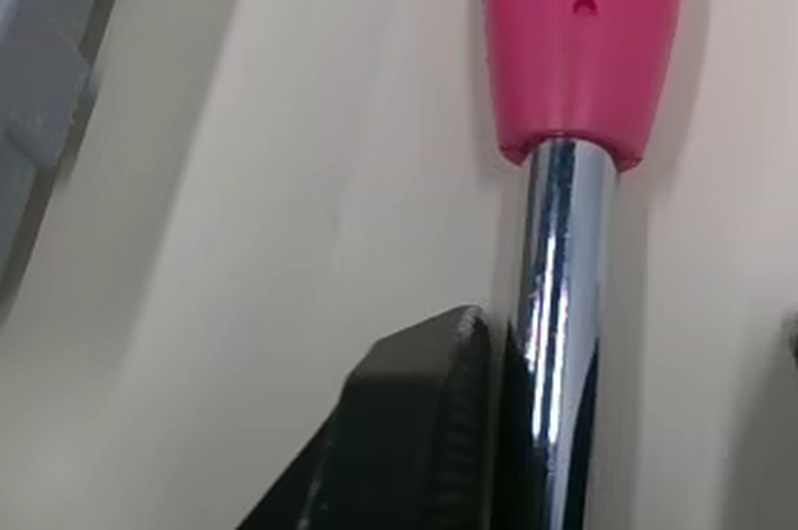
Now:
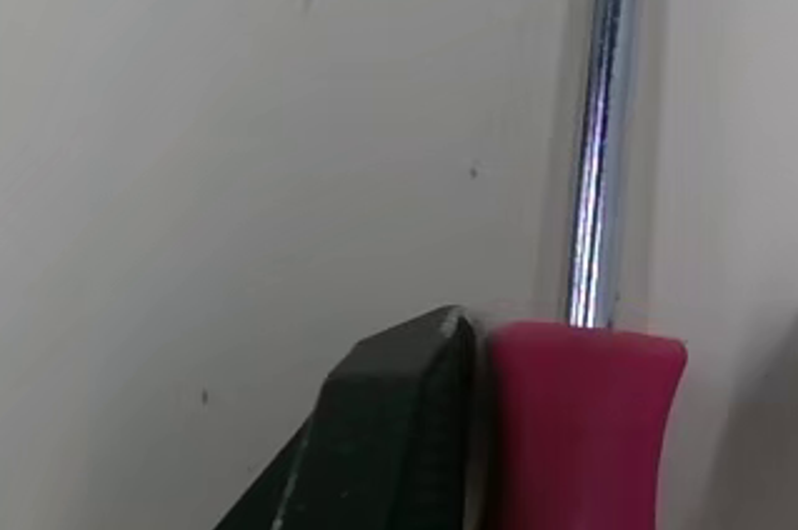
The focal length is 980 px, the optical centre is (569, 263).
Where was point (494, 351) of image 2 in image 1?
moved
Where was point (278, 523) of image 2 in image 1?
on the gripper
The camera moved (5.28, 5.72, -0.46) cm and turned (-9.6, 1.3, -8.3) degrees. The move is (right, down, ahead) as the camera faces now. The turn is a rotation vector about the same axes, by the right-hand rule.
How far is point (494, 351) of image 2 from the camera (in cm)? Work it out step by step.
Match in image 1: it moved, so can't triangulate
Depth ≈ 9.9 cm
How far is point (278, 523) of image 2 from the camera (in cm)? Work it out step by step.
Match in image 1: it moves with the camera, so can't triangulate
Depth ≈ 6.5 cm
